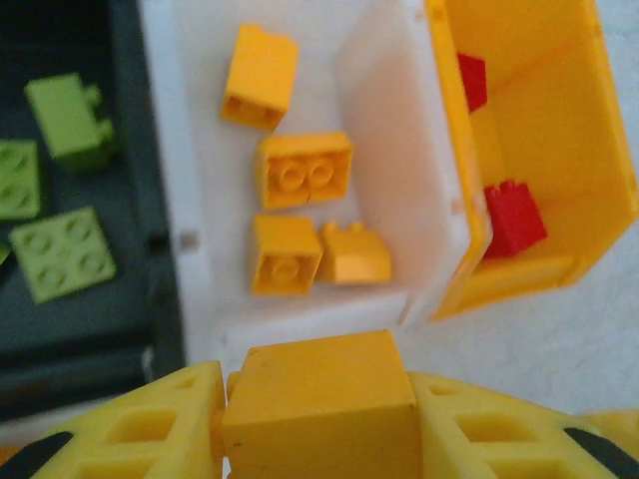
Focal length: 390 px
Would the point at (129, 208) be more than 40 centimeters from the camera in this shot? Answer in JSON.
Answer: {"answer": false}
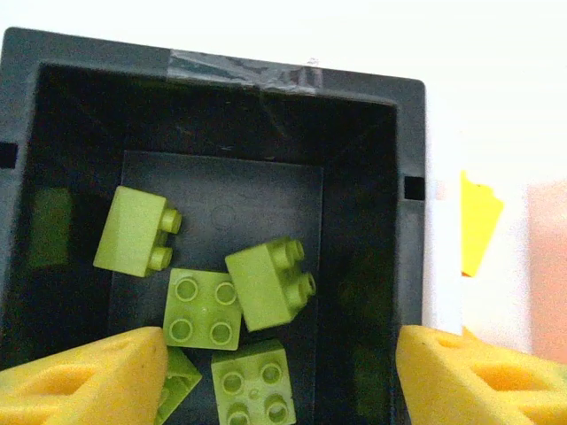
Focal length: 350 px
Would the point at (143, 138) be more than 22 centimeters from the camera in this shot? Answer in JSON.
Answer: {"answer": false}
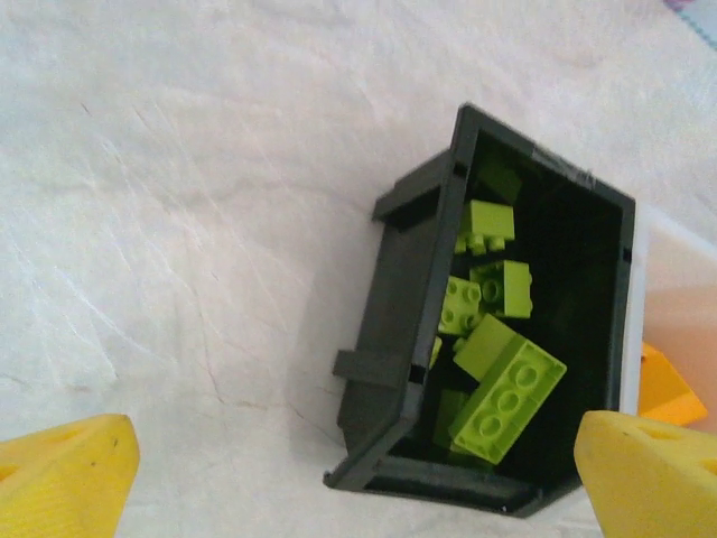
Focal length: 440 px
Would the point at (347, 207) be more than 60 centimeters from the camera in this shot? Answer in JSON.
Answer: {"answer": false}
